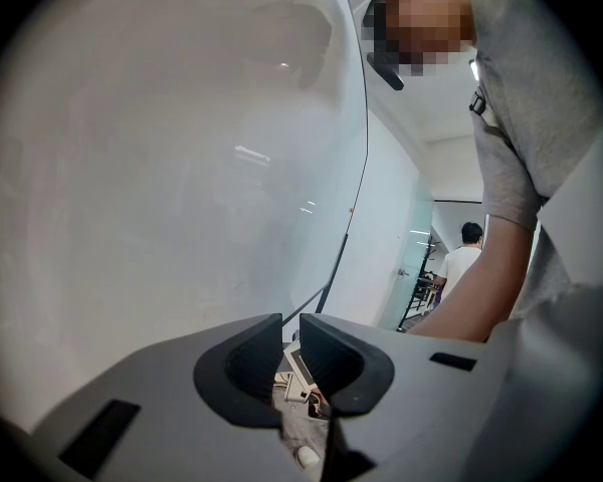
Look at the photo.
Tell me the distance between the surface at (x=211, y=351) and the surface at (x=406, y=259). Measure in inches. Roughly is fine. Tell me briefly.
The surface at (x=406, y=259) lies at a distance from the surface at (x=211, y=351) of about 88 in.
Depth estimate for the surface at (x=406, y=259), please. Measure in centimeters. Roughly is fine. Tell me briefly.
The estimated depth of the surface at (x=406, y=259) from the camera is 178 cm.
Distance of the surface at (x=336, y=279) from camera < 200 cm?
Yep.
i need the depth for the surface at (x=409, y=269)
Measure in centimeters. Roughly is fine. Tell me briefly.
The depth of the surface at (x=409, y=269) is 188 cm.
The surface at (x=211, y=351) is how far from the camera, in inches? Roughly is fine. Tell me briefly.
The estimated depth of the surface at (x=211, y=351) from the camera is 2 in.
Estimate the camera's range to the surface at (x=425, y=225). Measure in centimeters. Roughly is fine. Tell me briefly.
The distance from the camera to the surface at (x=425, y=225) is 200 cm.
